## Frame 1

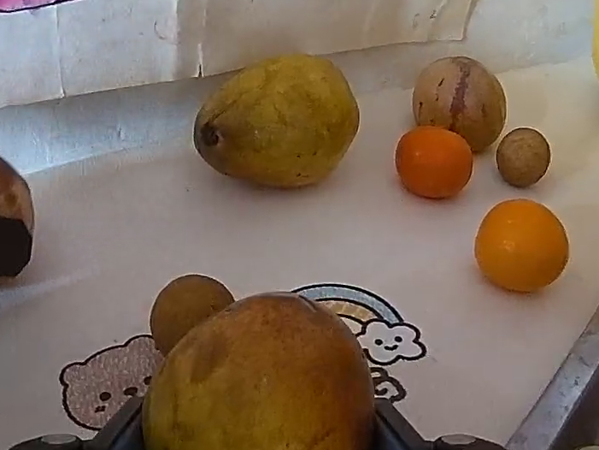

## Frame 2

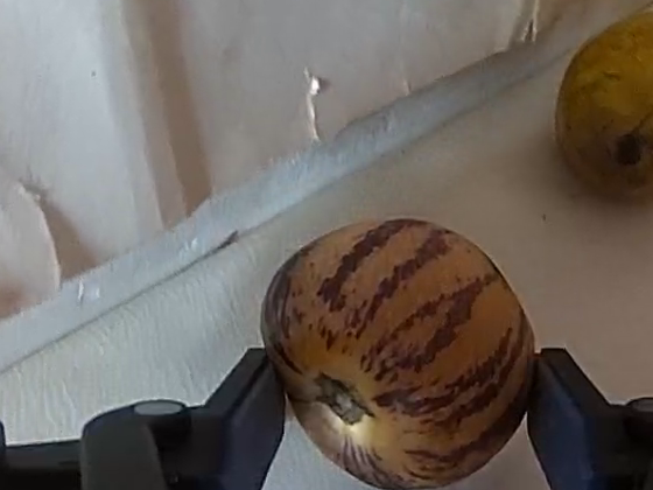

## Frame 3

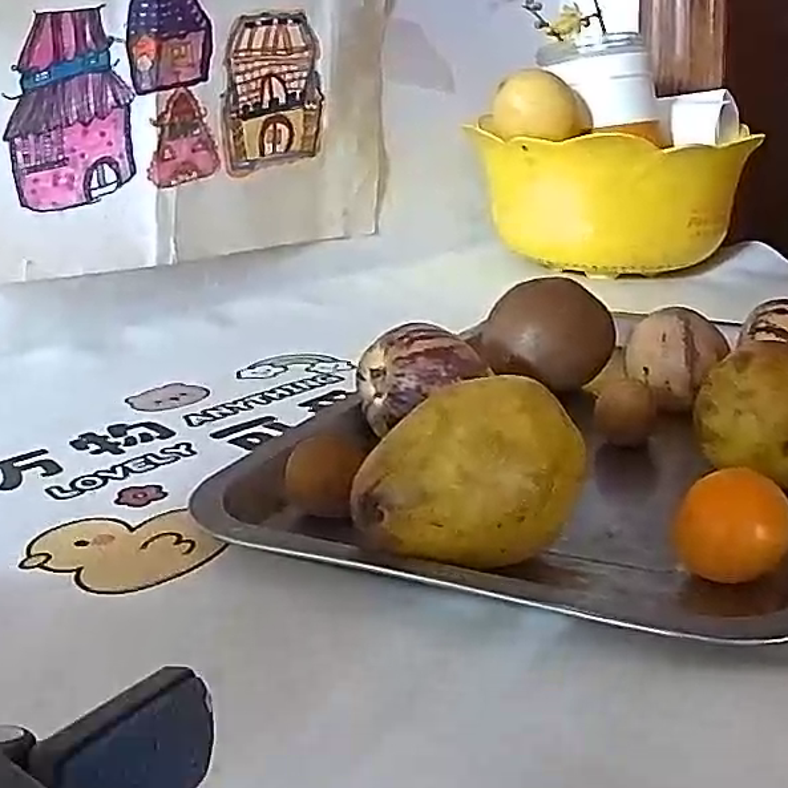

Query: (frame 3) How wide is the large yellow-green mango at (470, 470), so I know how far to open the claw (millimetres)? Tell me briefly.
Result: It measures about 61 millimeters.
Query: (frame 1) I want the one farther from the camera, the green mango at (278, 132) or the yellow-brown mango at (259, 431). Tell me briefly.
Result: The green mango is deeper.
